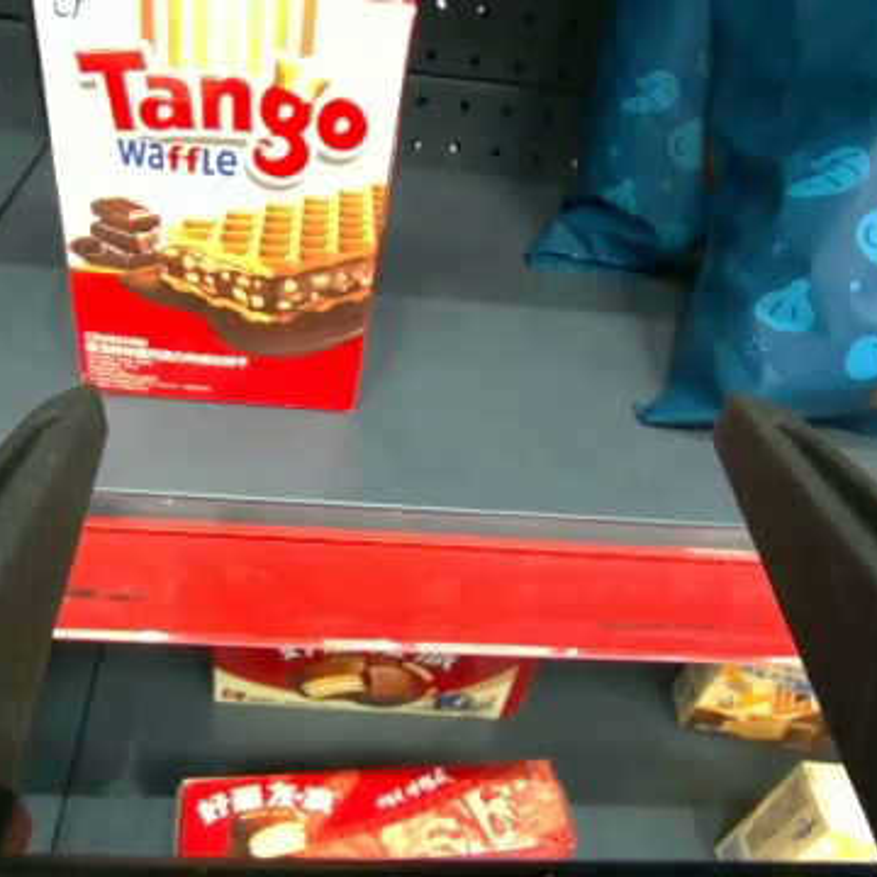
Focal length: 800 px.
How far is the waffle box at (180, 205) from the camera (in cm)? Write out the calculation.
Real size ~ 10.9 cm
Edge pixels: (59, 205), (386, 205)
Apparent size = 386 - 59 = 327 px
Depth = focal length * real size / apparent size = 800 * 10.9 / 327 = 26.7 cm
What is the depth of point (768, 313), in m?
0.302
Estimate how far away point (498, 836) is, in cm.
52.3
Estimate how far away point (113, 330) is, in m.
0.301
